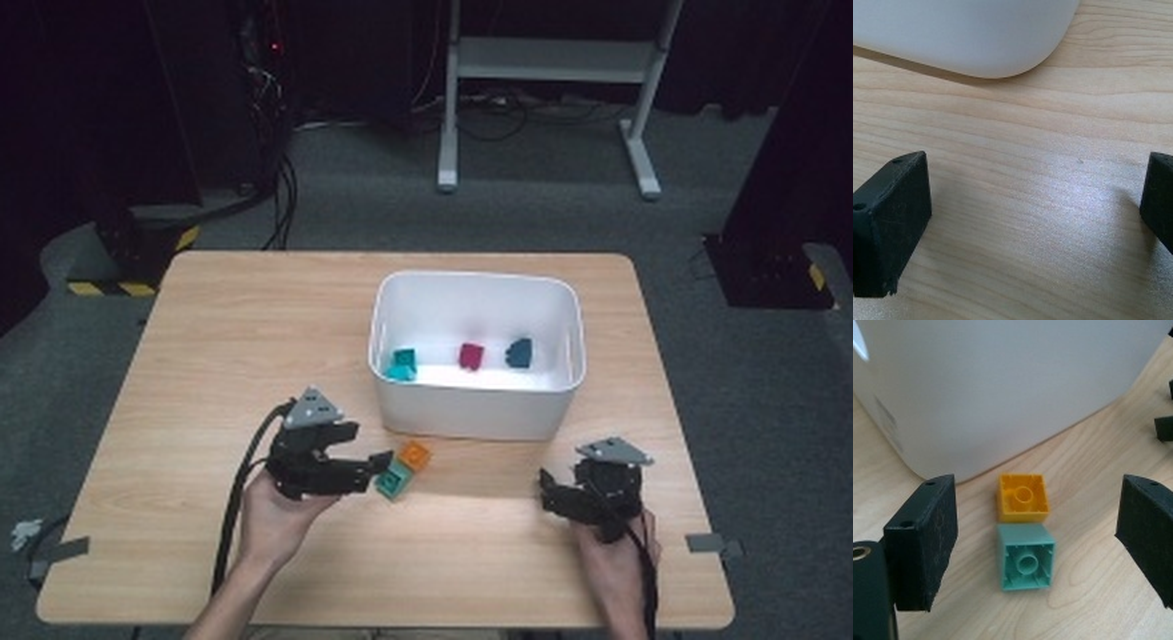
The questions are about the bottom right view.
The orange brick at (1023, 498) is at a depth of 20cm.
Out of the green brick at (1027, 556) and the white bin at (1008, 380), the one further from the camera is the green brick.
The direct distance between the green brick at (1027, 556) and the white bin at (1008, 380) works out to 11cm.
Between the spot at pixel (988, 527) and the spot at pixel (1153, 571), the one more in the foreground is the spot at pixel (1153, 571).
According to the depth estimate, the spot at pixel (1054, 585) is 19cm from the camera.
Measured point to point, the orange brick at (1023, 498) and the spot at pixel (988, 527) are 3cm apart.
